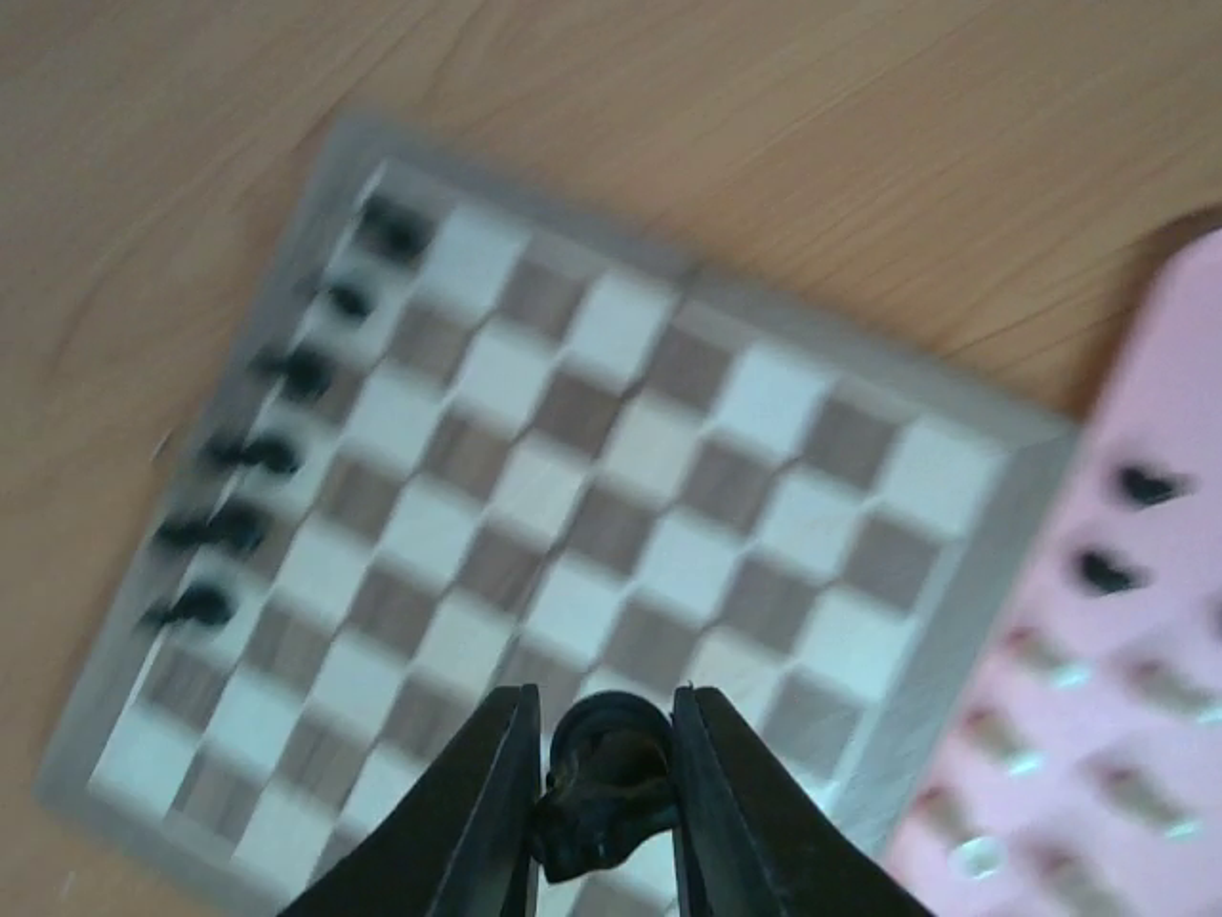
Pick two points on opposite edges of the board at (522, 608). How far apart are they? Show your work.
Real size ~ 28.5 cm
Opposite edges: (182, 457), (913, 783)
Apparent size = sqrt((913 - 182)**2 + (783 - 457)**2) = 800 px
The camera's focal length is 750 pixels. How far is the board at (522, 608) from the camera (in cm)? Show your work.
Distance = focal length * real size / apparent size = 750 * 28.5 / 800 = 26.7 cm
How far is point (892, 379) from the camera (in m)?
0.251
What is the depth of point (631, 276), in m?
0.260
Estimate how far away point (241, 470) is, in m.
0.274
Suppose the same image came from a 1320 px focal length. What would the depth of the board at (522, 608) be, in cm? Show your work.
Distance = focal length * real size / apparent size = 1320 * 28.5 / 800 = 47.0 cm
